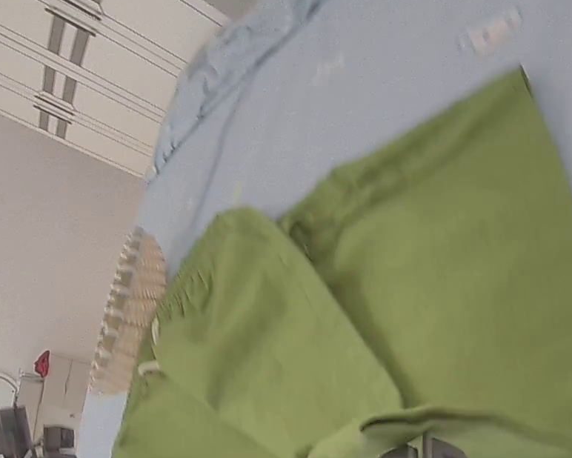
The surface at (348,96) is more remote from the camera than the surface at (212,378) by 82mm.
The image puts the surface at (295,24) at a depth of 628mm.
The distance from the camera to the surface at (239,304) is 288mm.
In this image, the depth of the surface at (473,100) is roughly 195mm.
Depth comparison of the surface at (370,316) and the surface at (454,252): the farther is the surface at (370,316).
The surface at (370,316) and the surface at (295,24) sit about 578mm from each other.
Measured point to point, the surface at (473,100) and the surface at (454,252) are 91mm apart.
